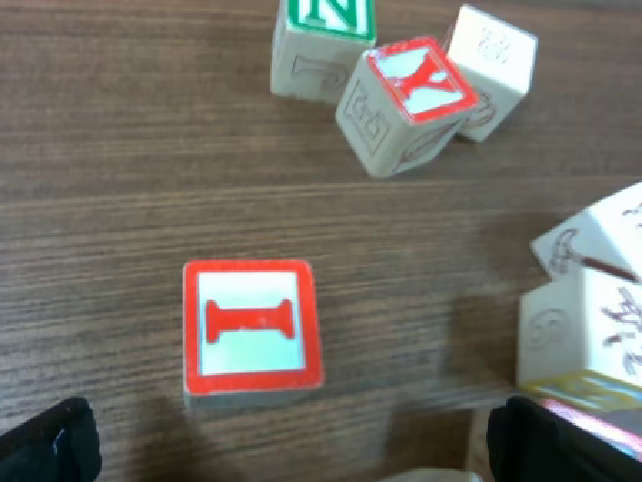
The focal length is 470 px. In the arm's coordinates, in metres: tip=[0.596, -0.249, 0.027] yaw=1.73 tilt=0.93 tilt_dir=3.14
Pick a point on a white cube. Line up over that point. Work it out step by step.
White cube: at (601, 362)
Going straight down, the gripper lands at: (272, 436)
Error right in the picture: about 0.082 m
Error up in the picture: about 0.017 m
Picture right, in the arm's axes = (cos(yaw), sin(yaw)) = (cos(1.73), sin(1.73)) = (-0.159, 0.987)
Picture up, in the arm's axes = (-sin(yaw), cos(yaw)) = (-0.987, -0.159)
Move = error right * picture right + error up * picture up = 0.082 * (-0.159, 0.987) + 0.017 * (-0.987, -0.159) = (-0.030, 0.078) m
Goal = tip + move = (0.596, -0.249) + (-0.030, 0.078) = (0.566, -0.171) m
Distance to move = sqrt((-0.030)^2 + 0.078^2) = 0.084 m
Lined up already (within 0.02 m)? 0.084 >= 0.02, so no
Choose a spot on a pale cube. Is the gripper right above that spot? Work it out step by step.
Pale cube: at (409, 100)
Going straight down, the gripper lands at: (272, 436)
Error right in the picture: about 0.033 m
Error up in the picture: about 0.094 m
Picture right, in the arm's axes = (cos(yaw), sin(yaw)) = (cos(1.73), sin(1.73)) = (-0.159, 0.987)
Picture up, in the arm's axes = (-sin(yaw), cos(yaw)) = (-0.987, -0.159)
Move = error right * picture right + error up * picture up = 0.033 * (-0.159, 0.987) + 0.094 * (-0.987, -0.159) = (-0.098, 0.018) m
Goal = tip + move = (0.596, -0.249) + (-0.098, 0.018) = (0.498, -0.231) m
Distance to move = sqrt((-0.098)^2 + 0.018^2) = 0.100 m
Lined up (within 0.02 m)? 0.100 >= 0.02, so no
